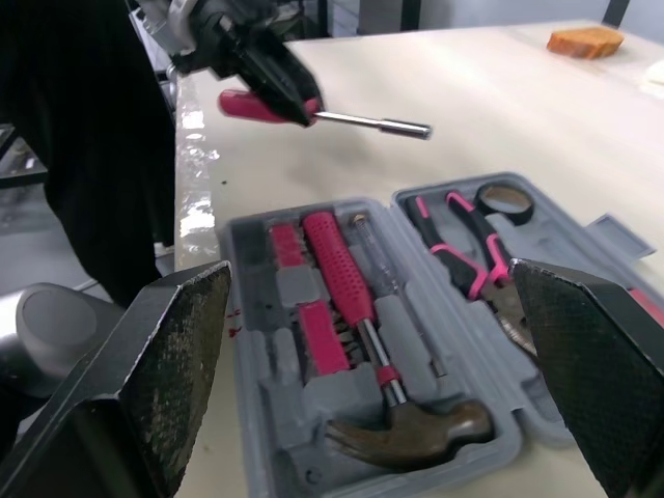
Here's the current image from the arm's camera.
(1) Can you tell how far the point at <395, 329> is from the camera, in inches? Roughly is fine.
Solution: Approx. 9in.
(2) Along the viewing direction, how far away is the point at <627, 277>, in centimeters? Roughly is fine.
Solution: Approx. 25cm.
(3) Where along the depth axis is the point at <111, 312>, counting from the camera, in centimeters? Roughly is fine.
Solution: Approx. 37cm.
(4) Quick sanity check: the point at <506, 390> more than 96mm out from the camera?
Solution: Yes.
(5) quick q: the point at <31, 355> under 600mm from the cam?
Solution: Yes.
